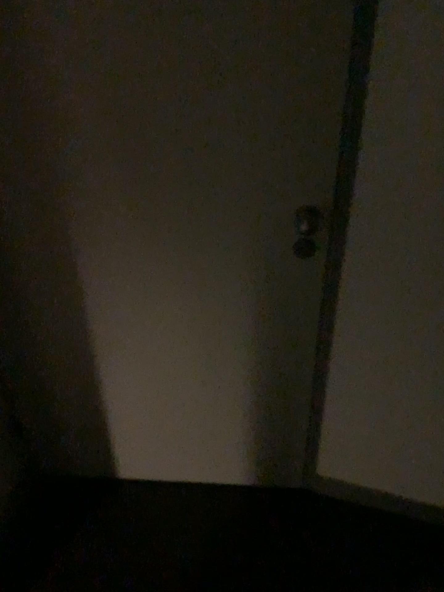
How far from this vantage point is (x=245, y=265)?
1252 millimetres

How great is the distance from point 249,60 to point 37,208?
0.61 m

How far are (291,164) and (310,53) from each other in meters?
0.23

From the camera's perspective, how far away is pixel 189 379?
1.48 metres

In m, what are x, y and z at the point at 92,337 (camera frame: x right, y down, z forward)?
(-0.36, 0.14, 1.42)

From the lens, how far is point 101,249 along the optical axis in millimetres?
1260

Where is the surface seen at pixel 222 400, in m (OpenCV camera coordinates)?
(0.00, 0.33, 1.52)

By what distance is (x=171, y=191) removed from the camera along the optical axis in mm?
1162

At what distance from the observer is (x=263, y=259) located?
4.06 ft

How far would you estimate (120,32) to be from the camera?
98cm

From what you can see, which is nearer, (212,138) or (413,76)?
(413,76)

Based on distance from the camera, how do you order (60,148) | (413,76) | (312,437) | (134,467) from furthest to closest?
(134,467) > (312,437) > (60,148) > (413,76)

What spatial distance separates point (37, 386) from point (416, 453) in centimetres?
116

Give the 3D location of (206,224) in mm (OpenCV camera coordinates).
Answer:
(-36, -156, 1200)

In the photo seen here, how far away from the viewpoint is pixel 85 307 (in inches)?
53.7

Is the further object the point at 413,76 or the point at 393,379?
the point at 393,379

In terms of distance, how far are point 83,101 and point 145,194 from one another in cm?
24

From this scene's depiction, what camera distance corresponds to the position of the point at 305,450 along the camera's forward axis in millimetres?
1617

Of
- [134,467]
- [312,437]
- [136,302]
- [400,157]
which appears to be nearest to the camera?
[400,157]

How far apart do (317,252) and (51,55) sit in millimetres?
723

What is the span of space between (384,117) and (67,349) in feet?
3.39

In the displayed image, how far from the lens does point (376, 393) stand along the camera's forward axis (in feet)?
4.63
